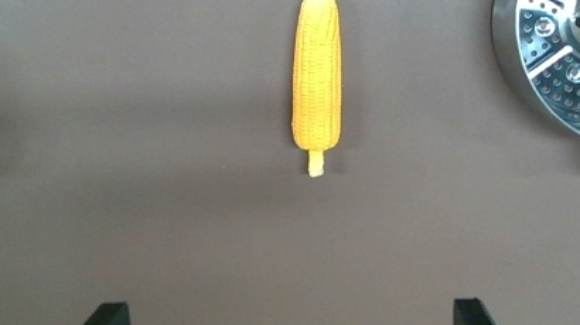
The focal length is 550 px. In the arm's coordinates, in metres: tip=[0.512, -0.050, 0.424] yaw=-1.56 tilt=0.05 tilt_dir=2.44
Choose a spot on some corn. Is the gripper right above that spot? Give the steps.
Corn: pixel (319, 51)
Spot straight below the gripper: (327, 112)
Error right in the image ≈ -0.007 m
Error up in the image ≈ 0.059 m
Image right, in the arm's axes = (cos(yaw), sin(yaw)) = (cos(-1.56), sin(-1.56)) = (0.011, -1.000)
Image up, in the arm's axes = (-sin(yaw), cos(yaw)) = (1.000, 0.011)
Move = error right × image right + error up × image up = -0.007 × (0.011, -1.000) + 0.059 × (1.000, 0.011) = (0.059, 0.008) m
Target = tip + move = (0.512, -0.050) + (0.059, 0.008) = (0.571, -0.042) m
Distance to move = √(0.059² + 0.008²) = 0.060 m
Lined up (within 0.02 m)? 0.060 ≥ 0.02, so no
